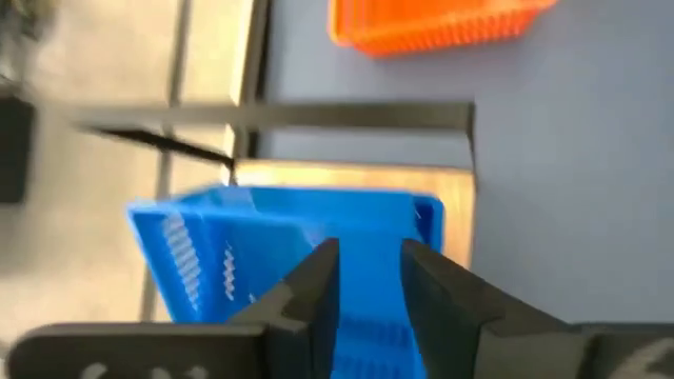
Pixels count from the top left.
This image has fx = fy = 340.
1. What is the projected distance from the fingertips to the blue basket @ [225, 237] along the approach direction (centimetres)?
11.0 cm more.
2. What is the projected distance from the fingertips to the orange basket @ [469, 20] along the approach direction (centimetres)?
16.9 cm more.
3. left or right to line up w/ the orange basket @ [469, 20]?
Right, judging by the image.
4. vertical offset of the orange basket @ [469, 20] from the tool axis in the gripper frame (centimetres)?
It's 8.8 cm up.
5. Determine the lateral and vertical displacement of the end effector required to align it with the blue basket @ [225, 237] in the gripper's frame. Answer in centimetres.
The gripper should go 8.8 cm left and 5.2 cm down.
